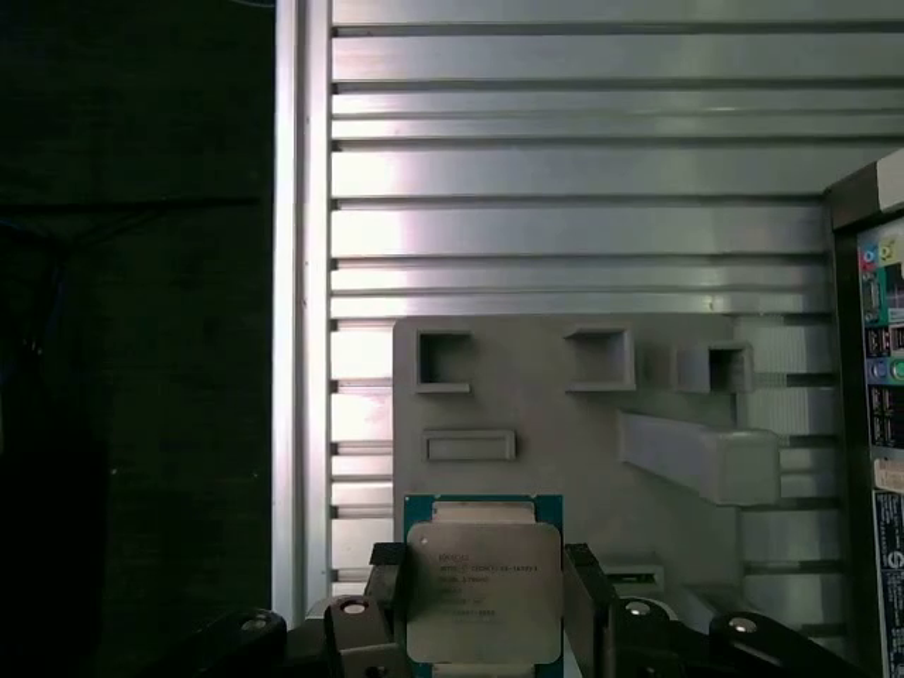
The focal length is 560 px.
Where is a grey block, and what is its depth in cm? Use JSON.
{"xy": [729, 466], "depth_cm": 21.3}
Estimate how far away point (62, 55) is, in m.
1.254
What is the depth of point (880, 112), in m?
0.373
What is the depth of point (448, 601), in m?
0.151
